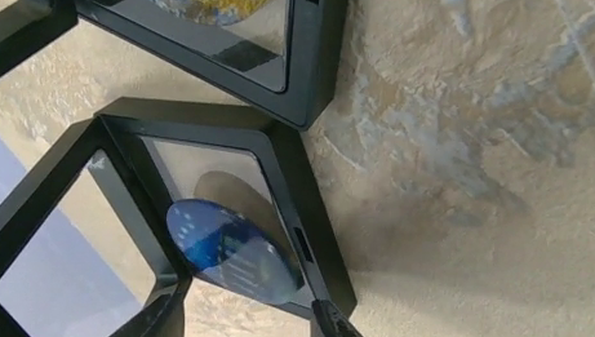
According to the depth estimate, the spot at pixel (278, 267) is 6.1 inches from the camera.
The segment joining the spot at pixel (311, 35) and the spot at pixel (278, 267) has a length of 3.0 inches.
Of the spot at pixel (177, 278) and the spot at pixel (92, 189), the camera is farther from the spot at pixel (92, 189).
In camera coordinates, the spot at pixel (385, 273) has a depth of 5.8 inches.
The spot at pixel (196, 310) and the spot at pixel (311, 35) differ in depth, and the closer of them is the spot at pixel (311, 35).
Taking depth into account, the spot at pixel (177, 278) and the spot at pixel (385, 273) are 3.1 inches apart.
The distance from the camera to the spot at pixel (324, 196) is 5.6 inches.
